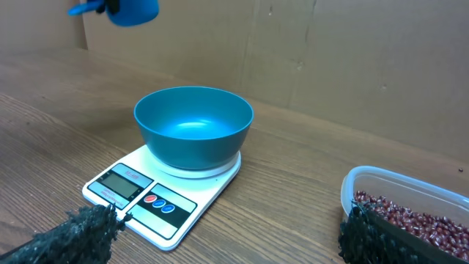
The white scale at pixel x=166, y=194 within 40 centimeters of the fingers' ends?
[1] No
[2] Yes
2
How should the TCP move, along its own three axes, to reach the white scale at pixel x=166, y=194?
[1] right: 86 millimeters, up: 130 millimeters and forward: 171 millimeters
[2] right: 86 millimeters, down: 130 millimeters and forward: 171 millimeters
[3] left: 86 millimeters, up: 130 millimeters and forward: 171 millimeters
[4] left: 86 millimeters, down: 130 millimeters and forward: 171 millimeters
4
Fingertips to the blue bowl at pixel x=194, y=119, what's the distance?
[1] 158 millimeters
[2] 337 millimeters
2
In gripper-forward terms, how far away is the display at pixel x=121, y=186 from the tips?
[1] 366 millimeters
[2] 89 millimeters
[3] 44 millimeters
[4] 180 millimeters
4
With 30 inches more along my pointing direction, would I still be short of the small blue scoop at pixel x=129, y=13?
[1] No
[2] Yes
1
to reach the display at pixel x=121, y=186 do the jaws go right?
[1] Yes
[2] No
2
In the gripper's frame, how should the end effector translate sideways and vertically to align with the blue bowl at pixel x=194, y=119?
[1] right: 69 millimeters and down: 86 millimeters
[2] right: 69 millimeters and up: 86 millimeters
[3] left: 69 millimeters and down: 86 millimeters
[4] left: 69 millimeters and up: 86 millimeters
3
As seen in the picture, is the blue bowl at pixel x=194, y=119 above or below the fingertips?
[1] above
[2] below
1
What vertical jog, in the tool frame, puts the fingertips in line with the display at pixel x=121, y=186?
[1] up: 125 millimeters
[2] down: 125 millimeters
2
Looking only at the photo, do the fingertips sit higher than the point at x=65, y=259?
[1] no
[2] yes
2
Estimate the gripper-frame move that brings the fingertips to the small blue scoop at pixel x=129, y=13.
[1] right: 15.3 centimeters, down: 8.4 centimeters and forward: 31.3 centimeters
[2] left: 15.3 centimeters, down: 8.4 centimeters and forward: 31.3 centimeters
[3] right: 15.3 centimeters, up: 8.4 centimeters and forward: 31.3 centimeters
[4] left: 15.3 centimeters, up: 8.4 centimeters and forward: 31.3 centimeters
4
